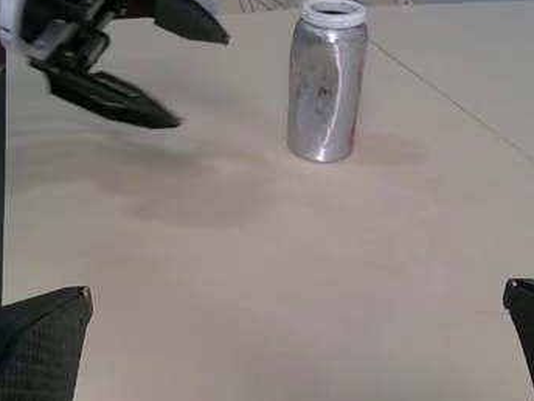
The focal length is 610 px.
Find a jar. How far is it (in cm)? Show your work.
Position in the image: (326, 81)
Edges: (288, 75), (361, 84)
Span in the image = √((361 - 288)² + (84 - 75)²) = 74 px
True span ≈ 5.0 cm
Distance from the camera = focal length × true span / span in the image = 610 × 5.0 / 74 = 41.2 cm
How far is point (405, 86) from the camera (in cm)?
56.6
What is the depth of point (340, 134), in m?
0.439
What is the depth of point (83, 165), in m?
0.436
